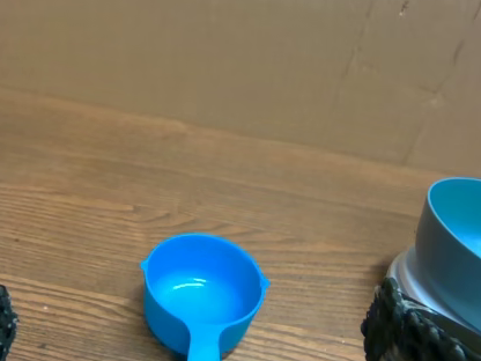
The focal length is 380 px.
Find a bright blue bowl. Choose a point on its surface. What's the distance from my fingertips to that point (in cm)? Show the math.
Where the fingertips would meet: at (193, 306), depth ≈ 9.5 cm
Bright blue bowl: at (205, 281), depth ≈ 32.1 cm
Ahead = object depth - fingertip depth = 32.1 - 9.5 = 22.6 cm
Right of the fingertips ≈ 0.7 cm
Down from the fingertips ≈ 5.9 cm
Straight-line distance = √(ahead² + right² + down²) = √(22.6² + 0.7² + 5.9²) = 23.4 cm
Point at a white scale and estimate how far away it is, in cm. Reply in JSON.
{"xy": [402, 269], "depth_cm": 33.6}
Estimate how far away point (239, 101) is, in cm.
60.7
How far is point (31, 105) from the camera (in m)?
0.587
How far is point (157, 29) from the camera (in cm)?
56.5
